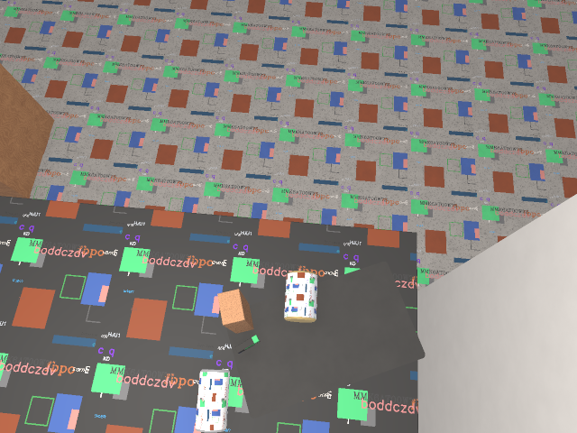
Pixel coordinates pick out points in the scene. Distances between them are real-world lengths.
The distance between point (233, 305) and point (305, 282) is 207 mm.
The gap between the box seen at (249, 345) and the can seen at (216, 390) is 41 mm.
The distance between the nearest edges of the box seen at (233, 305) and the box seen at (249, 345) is 17 mm.
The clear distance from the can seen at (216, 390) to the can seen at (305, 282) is 167 mm.
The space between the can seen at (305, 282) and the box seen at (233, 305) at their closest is 75 mm.
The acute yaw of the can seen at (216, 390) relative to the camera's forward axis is 3 degrees.
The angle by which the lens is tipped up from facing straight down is 20 degrees.
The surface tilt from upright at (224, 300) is 90 degrees.
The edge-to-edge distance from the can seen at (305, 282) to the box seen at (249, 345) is 74 mm.
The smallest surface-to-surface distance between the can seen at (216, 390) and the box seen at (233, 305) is 82 mm.
